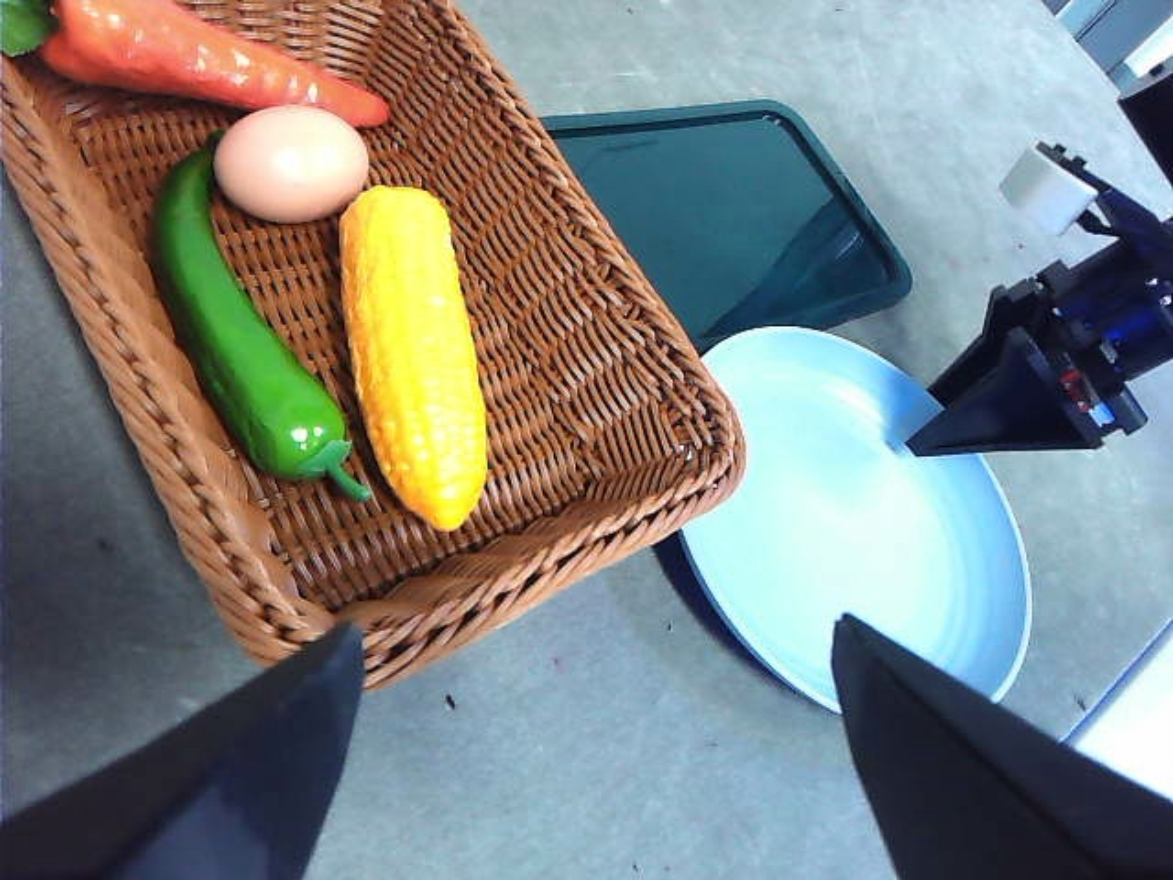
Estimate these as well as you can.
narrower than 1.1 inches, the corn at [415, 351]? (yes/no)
no
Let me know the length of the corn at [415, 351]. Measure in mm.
135
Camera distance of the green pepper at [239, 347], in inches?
11.0
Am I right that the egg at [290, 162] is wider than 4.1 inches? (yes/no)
no
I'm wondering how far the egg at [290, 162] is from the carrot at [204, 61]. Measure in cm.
4.8
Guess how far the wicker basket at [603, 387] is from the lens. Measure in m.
0.347
